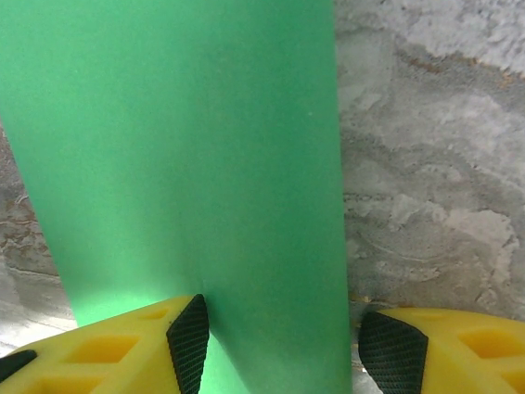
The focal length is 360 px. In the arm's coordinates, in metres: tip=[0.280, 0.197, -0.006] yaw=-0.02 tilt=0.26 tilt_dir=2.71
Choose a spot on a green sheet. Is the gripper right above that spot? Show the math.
Green sheet: pixel (165, 79)
Going straight down, the gripper lands at: (297, 308)
Error right in the image ≈ -0.020 m
Error up in the image ≈ 0.059 m
Image right, in the arm's axes = (cos(yaw), sin(yaw)) = (cos(-0.02), sin(-0.02)) = (1.000, -0.020)
Image up, in the arm's axes = (-sin(yaw), cos(yaw)) = (0.020, 1.000)
Move = error right × image right + error up × image up = -0.020 × (1.000, -0.020) + 0.059 × (0.020, 1.000) = (-0.019, 0.059) m
New position = tip + move = (0.280, 0.197) + (-0.019, 0.059) = (0.261, 0.256) m
Distance to move = √((-0.019)² + 0.059²) = 0.062 m
Lined up (within 0.02 m)? 0.062 ≥ 0.02, so no
